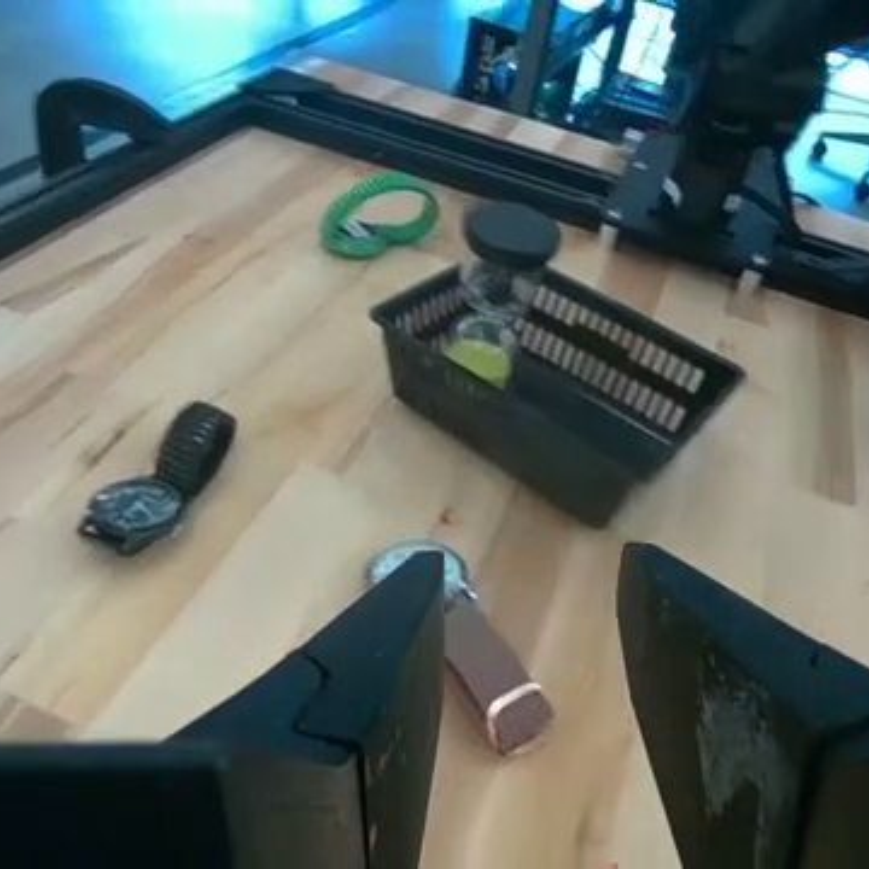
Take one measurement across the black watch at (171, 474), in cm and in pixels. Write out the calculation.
Physical size ≈ 7.5 cm
Edges: (103, 541), (233, 415)
Size in the image = sqrt((233 - 103)^2 + (541 - 415)^2) = 181 px
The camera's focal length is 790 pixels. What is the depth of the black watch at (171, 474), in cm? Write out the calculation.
Depth = focal length * physical size / size in the image = 790 * 7.5 / 181 = 32.7 cm
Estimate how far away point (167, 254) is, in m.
0.477
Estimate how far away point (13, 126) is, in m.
2.444
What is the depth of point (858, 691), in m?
0.065
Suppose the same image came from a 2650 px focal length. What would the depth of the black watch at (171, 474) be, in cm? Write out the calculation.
Depth = focal length * physical size / size in the image = 2650 * 7.5 / 181 = 109.8 cm
